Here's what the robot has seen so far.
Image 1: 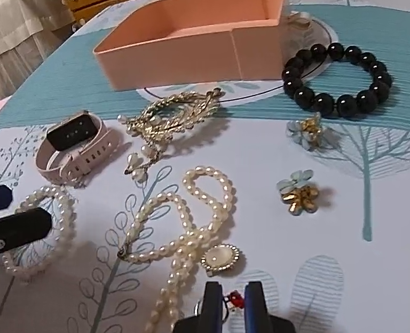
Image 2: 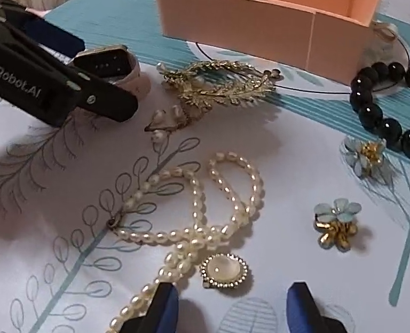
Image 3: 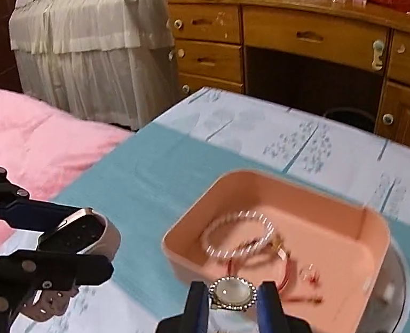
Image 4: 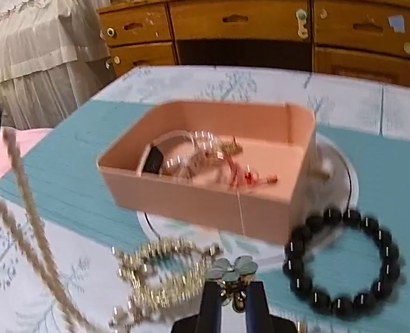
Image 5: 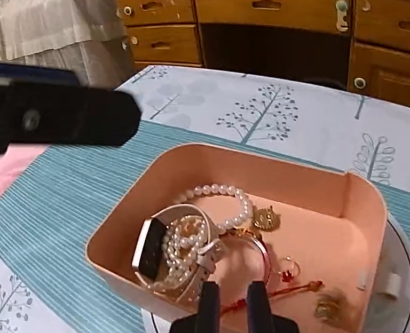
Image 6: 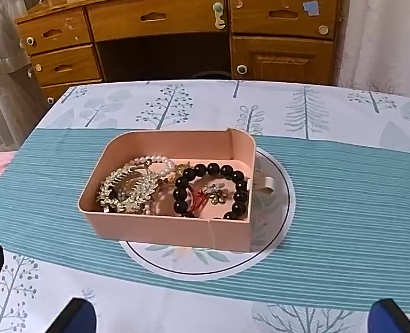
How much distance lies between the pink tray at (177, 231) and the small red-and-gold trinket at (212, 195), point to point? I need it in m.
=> 0.072 meters
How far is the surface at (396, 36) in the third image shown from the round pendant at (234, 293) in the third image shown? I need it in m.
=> 0.904 meters
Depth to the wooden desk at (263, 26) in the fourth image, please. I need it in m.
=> 0.963 meters
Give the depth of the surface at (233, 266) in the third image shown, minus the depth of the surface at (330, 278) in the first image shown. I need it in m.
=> 0.157 meters
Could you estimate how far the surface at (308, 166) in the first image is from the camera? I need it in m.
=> 0.186 meters
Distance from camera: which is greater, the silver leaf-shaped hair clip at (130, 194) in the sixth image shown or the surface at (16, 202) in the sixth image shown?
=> the surface at (16, 202) in the sixth image shown
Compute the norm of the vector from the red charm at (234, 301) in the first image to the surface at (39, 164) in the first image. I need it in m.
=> 0.196 meters
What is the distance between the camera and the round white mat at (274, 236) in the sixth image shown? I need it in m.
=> 0.317 meters
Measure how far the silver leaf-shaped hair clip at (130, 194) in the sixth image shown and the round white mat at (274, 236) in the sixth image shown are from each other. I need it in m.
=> 0.156 meters
